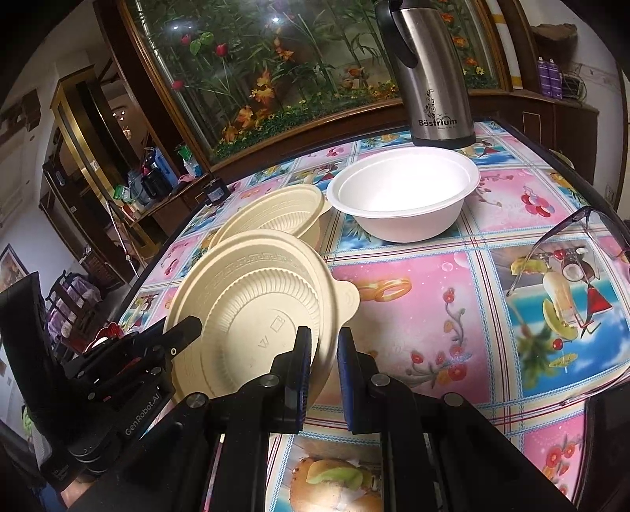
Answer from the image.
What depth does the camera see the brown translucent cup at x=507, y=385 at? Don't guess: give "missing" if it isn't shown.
missing
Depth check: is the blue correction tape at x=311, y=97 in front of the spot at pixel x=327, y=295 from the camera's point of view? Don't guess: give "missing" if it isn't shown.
missing
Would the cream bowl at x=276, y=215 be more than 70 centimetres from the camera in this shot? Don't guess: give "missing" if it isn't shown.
No.
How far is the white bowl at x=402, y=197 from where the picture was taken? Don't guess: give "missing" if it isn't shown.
Approximately 26 centimetres.
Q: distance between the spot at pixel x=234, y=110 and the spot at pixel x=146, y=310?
Approximately 129 centimetres.
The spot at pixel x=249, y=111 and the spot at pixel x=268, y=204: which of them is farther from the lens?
The spot at pixel x=249, y=111.
